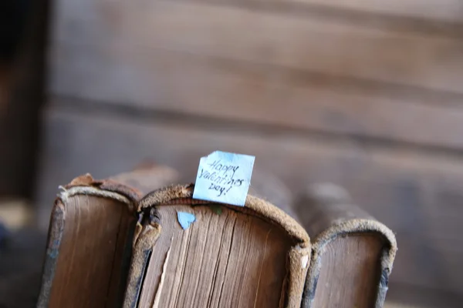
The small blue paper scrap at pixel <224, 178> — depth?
Roughly 0.229 metres.
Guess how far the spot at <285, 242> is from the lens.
Roughly 0.231 metres.
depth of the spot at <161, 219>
Roughly 0.230 metres.
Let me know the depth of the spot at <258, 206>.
Roughly 0.227 metres.
